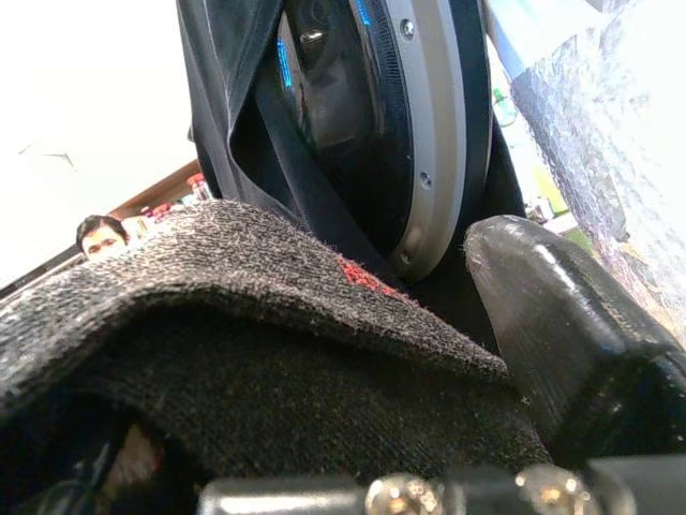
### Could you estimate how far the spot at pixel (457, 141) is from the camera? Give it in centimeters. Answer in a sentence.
The depth of the spot at pixel (457, 141) is 26.3 cm.

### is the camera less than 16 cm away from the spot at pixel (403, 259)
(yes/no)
No

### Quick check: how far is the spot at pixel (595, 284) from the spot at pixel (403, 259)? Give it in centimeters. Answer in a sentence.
A straight line from the spot at pixel (595, 284) to the spot at pixel (403, 259) would be 29.0 cm long.

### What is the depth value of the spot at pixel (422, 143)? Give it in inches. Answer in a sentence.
From the viewpoint of this photo, the spot at pixel (422, 143) is 10.9 in away.

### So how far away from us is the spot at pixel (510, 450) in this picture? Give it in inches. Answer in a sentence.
The spot at pixel (510, 450) lies at roughly 3.3 in from the camera.

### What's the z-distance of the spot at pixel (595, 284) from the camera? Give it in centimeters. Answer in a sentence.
From the lens, the spot at pixel (595, 284) is about 6.2 cm away.

